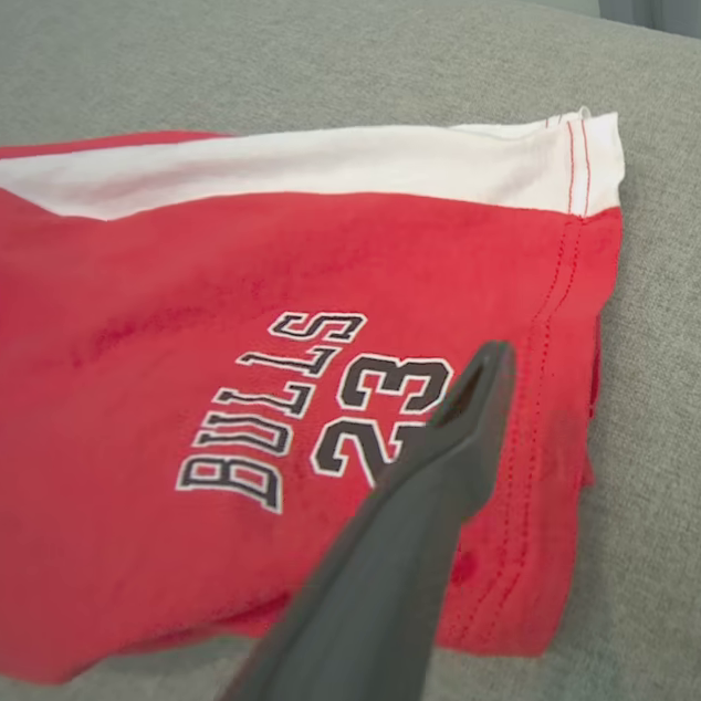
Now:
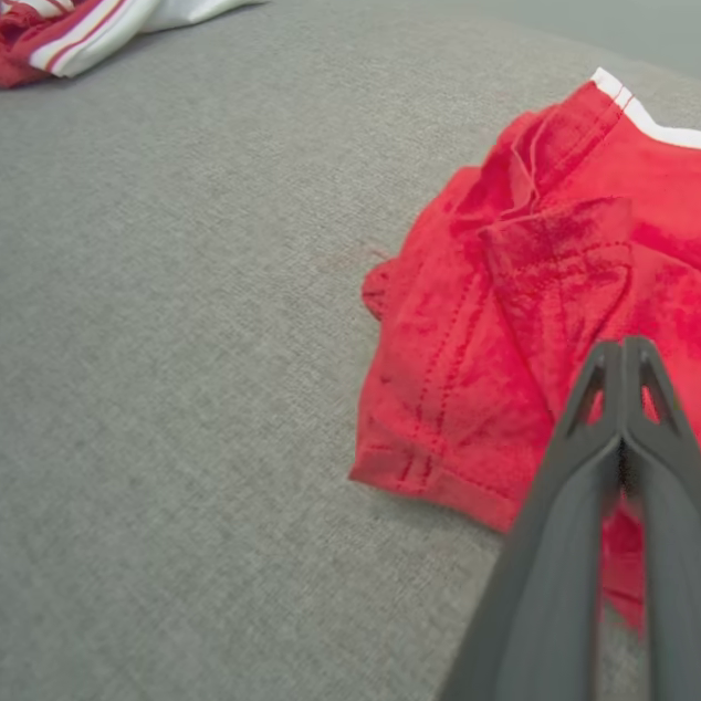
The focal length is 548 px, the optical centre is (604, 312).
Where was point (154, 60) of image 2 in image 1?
out of view
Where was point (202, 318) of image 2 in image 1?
out of view
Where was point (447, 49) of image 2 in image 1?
[65, 57]
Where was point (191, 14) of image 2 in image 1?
out of view
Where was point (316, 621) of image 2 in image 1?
out of view
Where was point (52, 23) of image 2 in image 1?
out of view
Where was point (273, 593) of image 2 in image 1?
out of view
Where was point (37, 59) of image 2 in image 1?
out of view
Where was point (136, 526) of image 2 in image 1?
out of view
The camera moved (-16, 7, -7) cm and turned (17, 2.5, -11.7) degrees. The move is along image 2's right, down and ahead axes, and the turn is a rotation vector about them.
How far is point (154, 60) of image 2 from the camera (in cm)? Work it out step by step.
Same point in image 1: out of view, so can't triangulate
Estimated depth ≈ 33.4 cm
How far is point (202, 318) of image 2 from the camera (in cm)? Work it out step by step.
Same point in image 1: out of view, so can't triangulate
Estimated depth ≈ 19.4 cm
